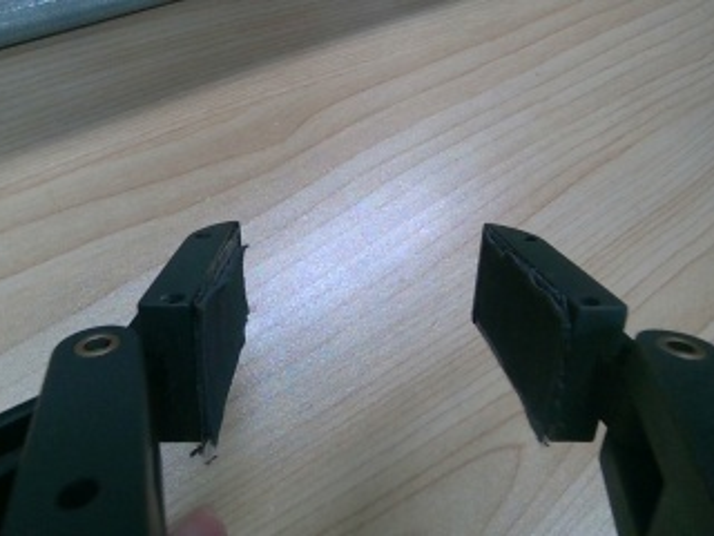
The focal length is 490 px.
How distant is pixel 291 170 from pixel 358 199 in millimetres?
25

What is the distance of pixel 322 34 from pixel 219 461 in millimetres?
163

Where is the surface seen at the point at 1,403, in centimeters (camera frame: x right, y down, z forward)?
(-8.8, 3.3, 11.4)

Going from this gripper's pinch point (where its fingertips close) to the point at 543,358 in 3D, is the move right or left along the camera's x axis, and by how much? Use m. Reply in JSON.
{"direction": "right", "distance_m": 0.035}

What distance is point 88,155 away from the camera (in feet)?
0.48

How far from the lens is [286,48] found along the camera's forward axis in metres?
0.19

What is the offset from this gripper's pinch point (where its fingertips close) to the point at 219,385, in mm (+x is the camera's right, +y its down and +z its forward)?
(-24, 26, -20)

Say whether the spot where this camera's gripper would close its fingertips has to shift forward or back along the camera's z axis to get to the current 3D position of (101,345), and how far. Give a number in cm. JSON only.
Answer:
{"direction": "back", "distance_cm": 3.5}

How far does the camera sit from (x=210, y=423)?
82 mm

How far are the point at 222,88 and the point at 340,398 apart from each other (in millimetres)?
116

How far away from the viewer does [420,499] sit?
0.13m

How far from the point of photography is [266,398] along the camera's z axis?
130 millimetres

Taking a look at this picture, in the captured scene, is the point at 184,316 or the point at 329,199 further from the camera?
the point at 329,199

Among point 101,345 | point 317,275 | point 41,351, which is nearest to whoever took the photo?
point 101,345

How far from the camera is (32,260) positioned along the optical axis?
0.13 m

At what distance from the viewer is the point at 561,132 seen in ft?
0.66

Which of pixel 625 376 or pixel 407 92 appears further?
pixel 407 92

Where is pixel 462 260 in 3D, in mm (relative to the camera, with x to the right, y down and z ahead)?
(35, -3, 164)

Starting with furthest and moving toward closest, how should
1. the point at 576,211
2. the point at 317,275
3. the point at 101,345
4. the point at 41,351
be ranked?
the point at 576,211
the point at 317,275
the point at 41,351
the point at 101,345

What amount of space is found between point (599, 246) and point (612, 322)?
11.2 cm

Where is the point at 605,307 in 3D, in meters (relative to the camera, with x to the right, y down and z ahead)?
(0.040, 0.006, 0.080)

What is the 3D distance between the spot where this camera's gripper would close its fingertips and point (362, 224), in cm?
5.4

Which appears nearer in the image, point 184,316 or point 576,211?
point 184,316

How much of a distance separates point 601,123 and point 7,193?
0.22 metres

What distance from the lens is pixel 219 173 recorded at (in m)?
0.16

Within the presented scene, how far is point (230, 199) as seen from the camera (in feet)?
0.50

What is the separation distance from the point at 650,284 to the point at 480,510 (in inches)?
4.10
